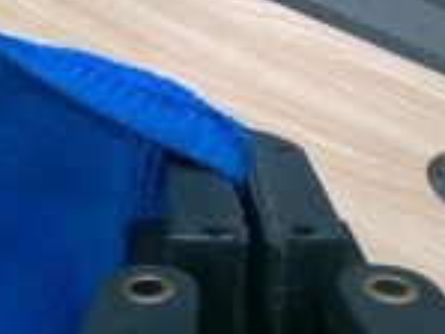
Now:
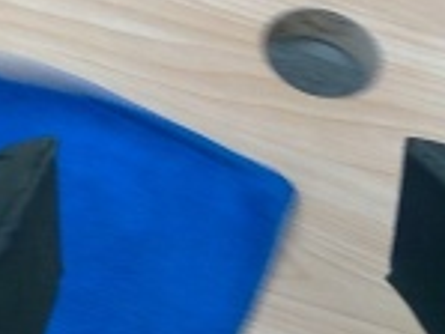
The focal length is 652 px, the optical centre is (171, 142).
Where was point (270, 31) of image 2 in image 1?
[433, 163]
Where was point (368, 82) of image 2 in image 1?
out of view
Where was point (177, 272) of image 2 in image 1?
hidden
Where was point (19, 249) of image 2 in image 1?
on the gripper
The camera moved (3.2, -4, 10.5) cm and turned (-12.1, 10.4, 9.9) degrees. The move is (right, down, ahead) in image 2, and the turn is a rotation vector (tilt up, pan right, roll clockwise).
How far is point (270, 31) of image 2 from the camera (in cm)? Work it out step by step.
Same point in image 1: (433, 163)
Lens distortion: small
With the camera's turn undone = (433, 163) rotated by (12.1, -10.4, -9.9) degrees = (296, -7)
Disparity in y = -7 − 31 = -38 px
Pixels from centre = -7 − 142 = -149 px
Depth = (focal length × move down − pixels from centre × move ahead) / disparity = (652 × (-4) − (-149) × 10.5) / (-38) = (-2608 − (-1564.5)) / (-38) = -1043.5 / (-38) = 27.5 cm
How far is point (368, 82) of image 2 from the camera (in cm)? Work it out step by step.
Same point in image 1: out of view, so can't triangulate
Estimated depth ≈ 26.2 cm
